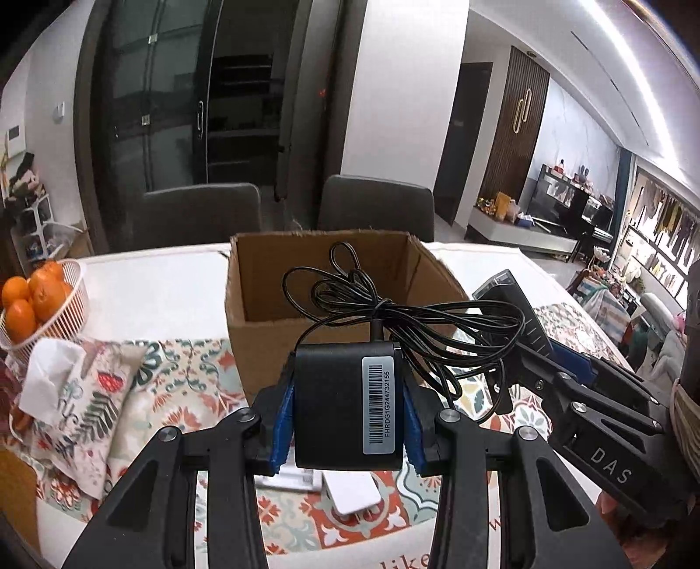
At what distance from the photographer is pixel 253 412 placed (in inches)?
3.09

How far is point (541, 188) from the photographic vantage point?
2395 millimetres

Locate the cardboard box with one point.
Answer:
(276, 279)

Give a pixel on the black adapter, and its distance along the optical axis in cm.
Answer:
(345,402), 9.4 cm

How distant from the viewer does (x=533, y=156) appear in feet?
7.125

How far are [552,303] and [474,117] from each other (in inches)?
109.42

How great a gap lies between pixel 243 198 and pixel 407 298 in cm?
47.0

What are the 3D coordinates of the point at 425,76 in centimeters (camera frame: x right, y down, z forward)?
(41.1, -116.4, 101.7)

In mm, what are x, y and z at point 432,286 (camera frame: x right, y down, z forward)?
(104, -14, 316)

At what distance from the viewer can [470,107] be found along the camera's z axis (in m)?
2.264

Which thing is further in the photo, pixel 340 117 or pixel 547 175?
pixel 547 175

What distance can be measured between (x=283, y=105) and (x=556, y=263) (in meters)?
3.536

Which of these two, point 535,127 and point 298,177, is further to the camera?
point 535,127

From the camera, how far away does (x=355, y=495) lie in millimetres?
202

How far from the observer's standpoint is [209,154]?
8.255 feet

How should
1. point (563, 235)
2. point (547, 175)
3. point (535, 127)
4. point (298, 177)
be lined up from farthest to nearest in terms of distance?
point (563, 235), point (547, 175), point (535, 127), point (298, 177)

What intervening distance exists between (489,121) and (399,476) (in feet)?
9.895

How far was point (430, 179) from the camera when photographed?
1.444 m

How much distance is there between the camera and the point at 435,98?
1.112 meters
